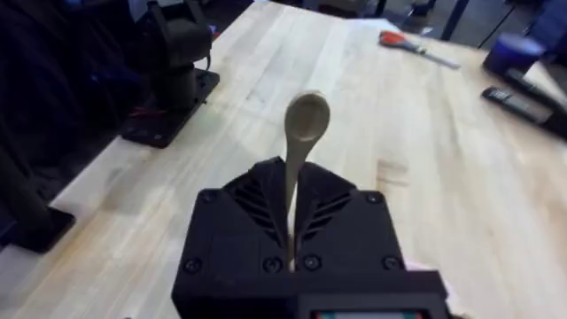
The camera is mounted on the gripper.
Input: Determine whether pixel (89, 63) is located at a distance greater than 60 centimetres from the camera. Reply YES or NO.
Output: YES
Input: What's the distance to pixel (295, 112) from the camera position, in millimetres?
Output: It's about 184 millimetres away.
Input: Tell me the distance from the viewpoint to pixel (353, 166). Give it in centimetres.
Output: The depth is 46.6 centimetres.
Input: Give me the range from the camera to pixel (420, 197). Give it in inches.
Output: Pixel (420, 197) sits about 17.1 inches away.
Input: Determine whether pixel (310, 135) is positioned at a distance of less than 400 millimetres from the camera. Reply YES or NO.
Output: YES
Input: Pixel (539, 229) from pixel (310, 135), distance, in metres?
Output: Looks like 0.402 metres.
